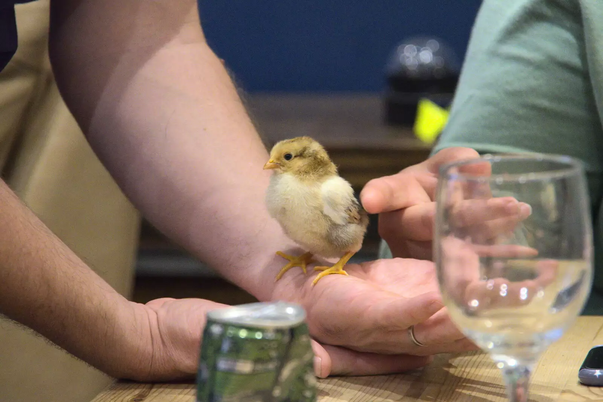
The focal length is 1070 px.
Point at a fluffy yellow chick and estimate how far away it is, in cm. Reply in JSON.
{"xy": [314, 205], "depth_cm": 71.3}
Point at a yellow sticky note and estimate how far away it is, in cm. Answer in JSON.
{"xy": [429, 121], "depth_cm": 143.8}
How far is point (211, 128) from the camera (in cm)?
78.5
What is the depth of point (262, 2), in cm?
185.3
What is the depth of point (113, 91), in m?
0.794
